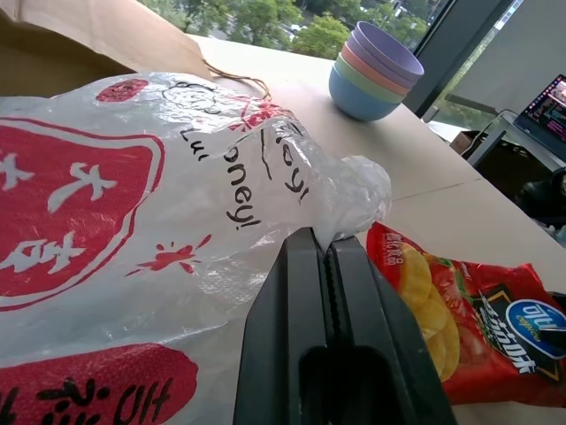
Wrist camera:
Q: Need the closer of the spot at pixel (x=236, y=247) and the spot at pixel (x=15, y=154) to the camera.
A: Pretty sure it's the spot at pixel (x=236, y=247).
Q: Need the closer of the spot at pixel (x=166, y=160) and the spot at pixel (x=30, y=58) to the camera.
A: Pretty sure it's the spot at pixel (x=166, y=160).
Q: Need the closer of the spot at pixel (x=27, y=181) and the spot at pixel (x=16, y=20) to the camera.
A: Pretty sure it's the spot at pixel (x=27, y=181).
Q: Estimate the real-world distance between the spot at pixel (x=16, y=20) and the spot at pixel (x=236, y=247).
A: They're about 201 mm apart.
Q: Need depth of the spot at pixel (x=253, y=121) from the camera.
A: Roughly 147 mm from the viewpoint.
Q: Say how far the spot at pixel (x=27, y=181) is from the spot at pixel (x=253, y=121).
A: Somewhere around 96 mm.
Q: Please give distance of the spot at pixel (x=166, y=160) from the spot at pixel (x=30, y=58).
A: I get 161 mm.
